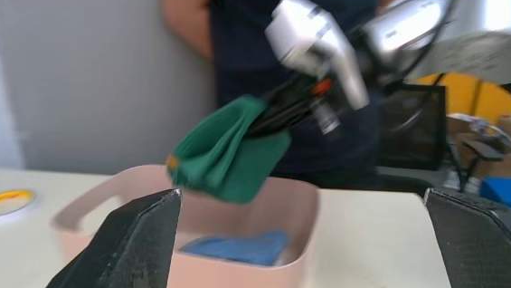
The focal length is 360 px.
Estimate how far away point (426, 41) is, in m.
0.28
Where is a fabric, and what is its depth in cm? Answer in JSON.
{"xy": [224, 165], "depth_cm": 31.2}
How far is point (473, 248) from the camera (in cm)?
7.9
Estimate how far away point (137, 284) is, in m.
0.07
